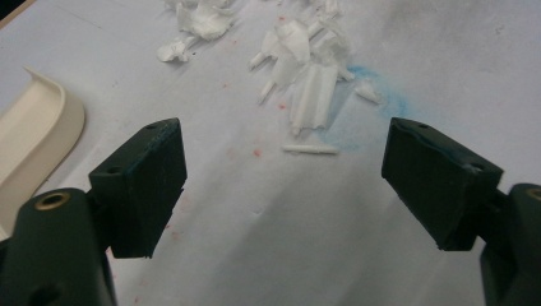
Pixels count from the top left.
Prompt: How far is the surface at (259, 149) from the surface at (468, 213), in centimetres? Leave out the unit.
Response: 8.9

Prompt: The surface at (260, 228) vs the surface at (468, 213): how much deeper into the scene is the first, in centimetres? Leave out the unit.
Response: 4.8

Prompt: Estimate the camera's range to the surface at (333, 129). In centimetres, please. Leave out the unit.
Response: 13.1

Prompt: Is the separation between the surface at (259, 149) and the camera under 6.1 cm? Answer yes or no.
Response: no

